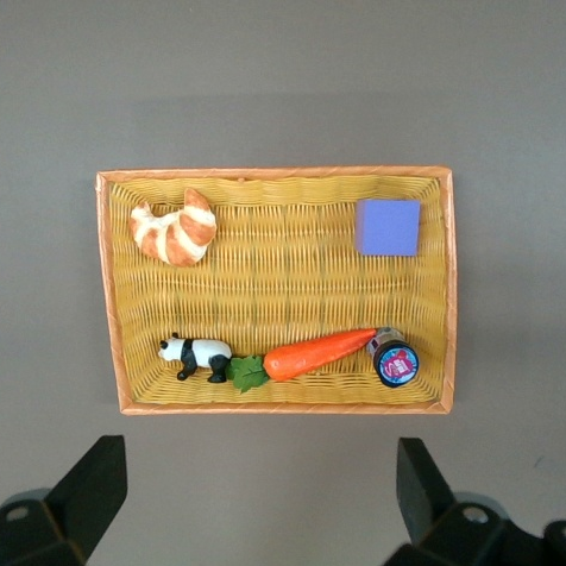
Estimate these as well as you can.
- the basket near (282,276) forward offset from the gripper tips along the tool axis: 420 millimetres
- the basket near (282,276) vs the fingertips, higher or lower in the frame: higher
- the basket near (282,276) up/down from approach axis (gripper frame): up: 43 millimetres
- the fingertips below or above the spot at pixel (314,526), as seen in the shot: above
